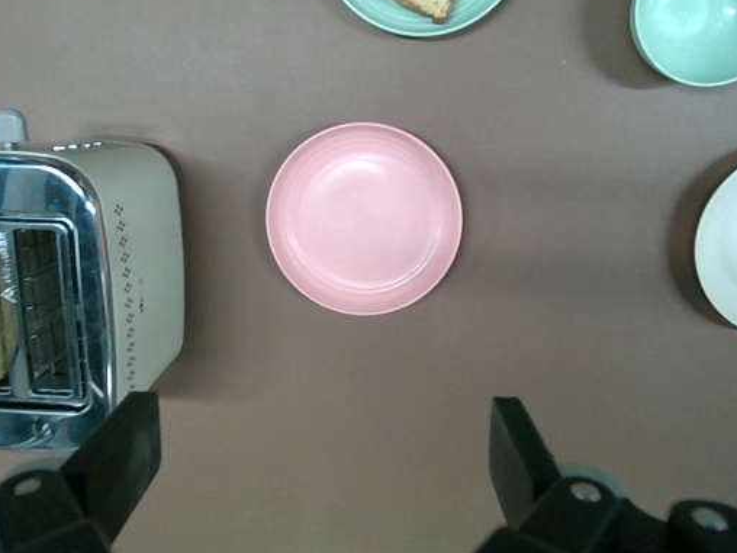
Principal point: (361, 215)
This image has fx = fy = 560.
<question>To reach the toaster, what x, y, z offset in millimeters should be added to the fingertip position? Axes are the camera's: x right, y down, z forward.</question>
<answer>(-204, -59, 259)</answer>
